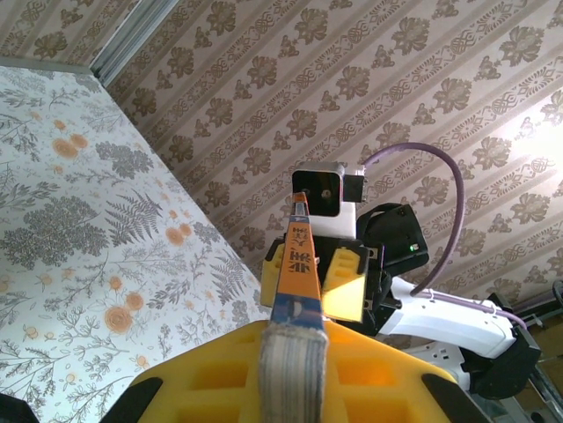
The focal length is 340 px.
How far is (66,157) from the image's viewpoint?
564mm

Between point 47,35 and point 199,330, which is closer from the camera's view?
point 199,330

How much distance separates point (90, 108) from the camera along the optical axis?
2.232 ft

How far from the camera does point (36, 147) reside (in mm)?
528

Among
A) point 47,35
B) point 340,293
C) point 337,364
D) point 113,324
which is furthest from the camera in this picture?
point 47,35

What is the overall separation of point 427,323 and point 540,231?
455 mm

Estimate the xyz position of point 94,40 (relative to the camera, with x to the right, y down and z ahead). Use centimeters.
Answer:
(-40.8, -36.8, 72.7)

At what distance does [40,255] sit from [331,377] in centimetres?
49.8

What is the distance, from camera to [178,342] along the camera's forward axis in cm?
53.1

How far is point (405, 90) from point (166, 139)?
21.97 inches

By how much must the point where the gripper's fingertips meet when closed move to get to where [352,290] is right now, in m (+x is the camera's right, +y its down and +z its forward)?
(0.044, 0.018, 0.136)

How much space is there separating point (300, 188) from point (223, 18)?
601 millimetres

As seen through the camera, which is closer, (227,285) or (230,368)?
(230,368)

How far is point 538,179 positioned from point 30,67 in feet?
3.270

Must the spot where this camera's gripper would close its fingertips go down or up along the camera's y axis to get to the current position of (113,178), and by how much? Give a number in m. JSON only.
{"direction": "up", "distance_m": 0.096}

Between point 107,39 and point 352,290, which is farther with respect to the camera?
point 107,39

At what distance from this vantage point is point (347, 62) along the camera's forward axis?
693 millimetres

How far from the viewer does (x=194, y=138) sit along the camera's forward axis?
81.8 centimetres

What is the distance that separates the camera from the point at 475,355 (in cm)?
47.3

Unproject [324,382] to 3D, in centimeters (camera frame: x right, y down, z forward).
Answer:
(0.7, 3.0, 6.0)

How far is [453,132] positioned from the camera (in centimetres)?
68.7

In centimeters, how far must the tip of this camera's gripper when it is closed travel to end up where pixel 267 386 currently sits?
3.5

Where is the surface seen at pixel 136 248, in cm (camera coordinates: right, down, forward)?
(-24.8, 6.2, 57.2)

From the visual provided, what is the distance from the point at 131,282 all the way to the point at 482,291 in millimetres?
728

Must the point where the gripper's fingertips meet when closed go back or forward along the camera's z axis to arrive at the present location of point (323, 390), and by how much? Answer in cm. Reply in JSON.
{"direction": "back", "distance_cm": 3.5}

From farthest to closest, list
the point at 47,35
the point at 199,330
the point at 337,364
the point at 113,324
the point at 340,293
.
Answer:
the point at 47,35 → the point at 199,330 → the point at 113,324 → the point at 340,293 → the point at 337,364

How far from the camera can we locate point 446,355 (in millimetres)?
492
